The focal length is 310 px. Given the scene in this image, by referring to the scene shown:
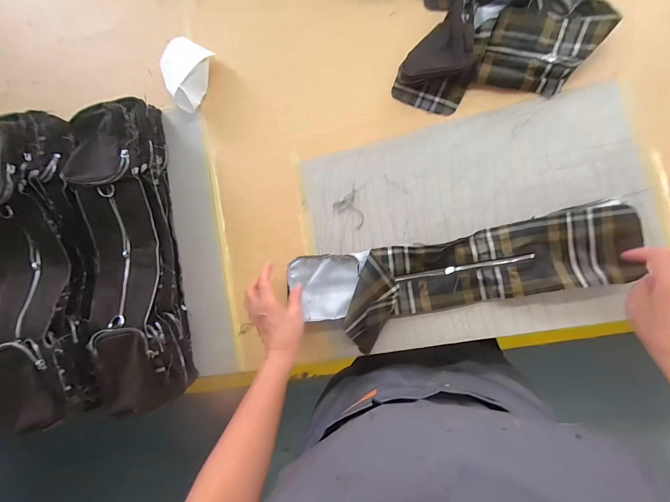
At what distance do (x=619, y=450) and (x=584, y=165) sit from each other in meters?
0.434

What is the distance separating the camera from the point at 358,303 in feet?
1.652

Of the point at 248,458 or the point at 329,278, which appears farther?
the point at 329,278

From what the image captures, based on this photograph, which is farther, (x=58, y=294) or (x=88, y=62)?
(x=88, y=62)

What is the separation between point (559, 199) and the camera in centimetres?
49.0

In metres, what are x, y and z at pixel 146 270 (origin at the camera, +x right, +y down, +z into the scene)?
(-0.321, 0.034, 0.527)

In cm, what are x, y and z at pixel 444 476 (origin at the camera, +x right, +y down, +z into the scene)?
(7.8, 16.0, 22.1)

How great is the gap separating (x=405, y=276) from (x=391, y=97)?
1.015 feet

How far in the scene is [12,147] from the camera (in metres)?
0.504

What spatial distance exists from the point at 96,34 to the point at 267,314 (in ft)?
2.335

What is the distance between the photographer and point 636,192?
0.457 m

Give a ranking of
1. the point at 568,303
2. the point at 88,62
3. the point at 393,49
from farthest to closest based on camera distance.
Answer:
the point at 88,62
the point at 393,49
the point at 568,303

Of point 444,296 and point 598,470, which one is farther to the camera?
point 444,296

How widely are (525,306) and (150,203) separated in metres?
0.644

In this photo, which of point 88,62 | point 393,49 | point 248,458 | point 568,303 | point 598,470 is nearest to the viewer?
point 598,470

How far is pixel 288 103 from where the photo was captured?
1.855 feet

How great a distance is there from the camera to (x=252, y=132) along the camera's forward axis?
0.584m

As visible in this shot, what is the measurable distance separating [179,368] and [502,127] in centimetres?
65.3

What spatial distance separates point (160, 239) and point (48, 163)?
0.226 metres

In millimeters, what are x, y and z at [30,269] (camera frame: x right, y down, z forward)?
(-519, 31, 528)

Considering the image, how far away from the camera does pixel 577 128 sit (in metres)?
0.487

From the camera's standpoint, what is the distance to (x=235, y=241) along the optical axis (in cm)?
58.4

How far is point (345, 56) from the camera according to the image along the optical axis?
555mm
